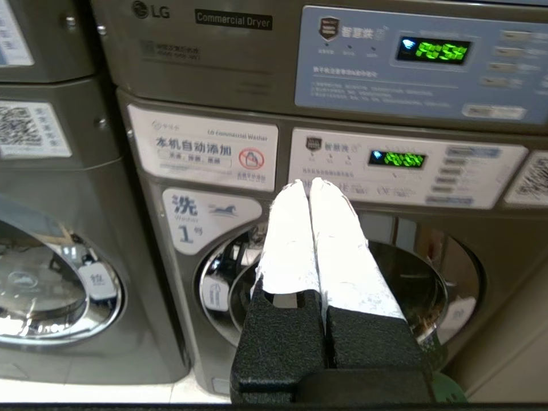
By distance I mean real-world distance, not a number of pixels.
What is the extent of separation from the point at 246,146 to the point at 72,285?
1.801 feet

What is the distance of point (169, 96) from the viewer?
1.435 ft

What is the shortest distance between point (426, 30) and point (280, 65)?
0.479 ft

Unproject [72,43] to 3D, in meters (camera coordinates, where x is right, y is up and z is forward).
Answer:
(-0.242, 0.195, 0.443)

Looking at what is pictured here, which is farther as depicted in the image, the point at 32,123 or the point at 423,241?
the point at 423,241

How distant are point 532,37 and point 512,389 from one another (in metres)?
0.910

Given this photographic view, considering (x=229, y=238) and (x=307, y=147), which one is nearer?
(x=307, y=147)

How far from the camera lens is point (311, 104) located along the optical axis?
1.371ft

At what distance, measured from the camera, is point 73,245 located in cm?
68.1

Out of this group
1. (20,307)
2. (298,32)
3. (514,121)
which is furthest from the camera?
(20,307)

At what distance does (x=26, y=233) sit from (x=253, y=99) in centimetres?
51.3

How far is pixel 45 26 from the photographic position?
419 millimetres

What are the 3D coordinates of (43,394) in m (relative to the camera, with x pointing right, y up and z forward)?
(-0.706, -0.578, 1.129)

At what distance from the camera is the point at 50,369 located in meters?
1.060

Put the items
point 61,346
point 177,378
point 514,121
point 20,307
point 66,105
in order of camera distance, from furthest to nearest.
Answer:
point 177,378
point 61,346
point 20,307
point 66,105
point 514,121

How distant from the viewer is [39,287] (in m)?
0.786

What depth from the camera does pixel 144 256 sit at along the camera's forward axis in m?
0.739

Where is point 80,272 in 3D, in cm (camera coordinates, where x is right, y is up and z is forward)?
(-38.3, -13.1, 73.4)

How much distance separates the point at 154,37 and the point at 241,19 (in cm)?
9.7

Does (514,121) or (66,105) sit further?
(66,105)

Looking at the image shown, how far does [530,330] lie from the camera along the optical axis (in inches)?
30.02

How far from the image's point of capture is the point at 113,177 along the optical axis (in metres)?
0.589

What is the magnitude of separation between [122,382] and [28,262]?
23.50 inches
